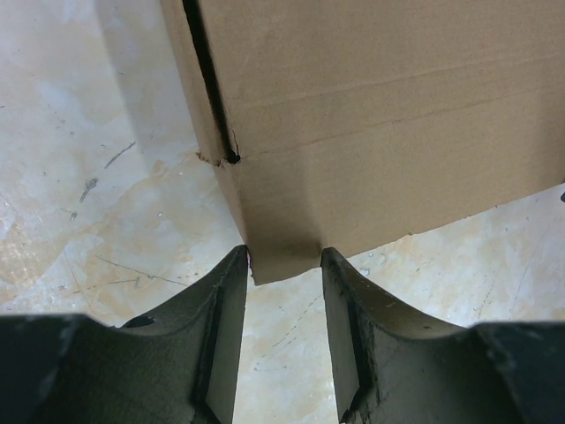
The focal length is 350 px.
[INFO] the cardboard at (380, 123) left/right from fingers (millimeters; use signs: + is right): +38
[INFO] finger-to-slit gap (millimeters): 100
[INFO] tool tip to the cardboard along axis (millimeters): 40
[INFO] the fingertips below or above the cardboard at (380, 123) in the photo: below
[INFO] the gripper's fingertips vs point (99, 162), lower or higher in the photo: lower
